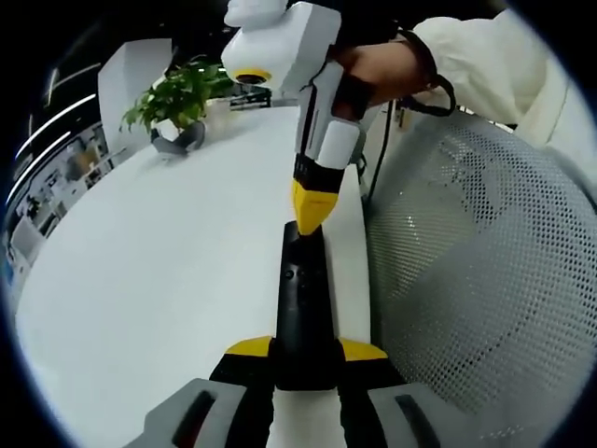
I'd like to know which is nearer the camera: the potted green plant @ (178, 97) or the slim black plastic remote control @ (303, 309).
The slim black plastic remote control
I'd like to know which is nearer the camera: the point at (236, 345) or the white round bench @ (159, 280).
The point at (236, 345)
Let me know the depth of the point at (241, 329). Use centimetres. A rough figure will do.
Roughly 13 centimetres
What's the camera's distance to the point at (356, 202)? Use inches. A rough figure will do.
Roughly 10 inches
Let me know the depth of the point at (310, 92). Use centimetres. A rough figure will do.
Roughly 12 centimetres
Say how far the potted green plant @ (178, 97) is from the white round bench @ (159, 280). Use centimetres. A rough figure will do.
Roughly 56 centimetres
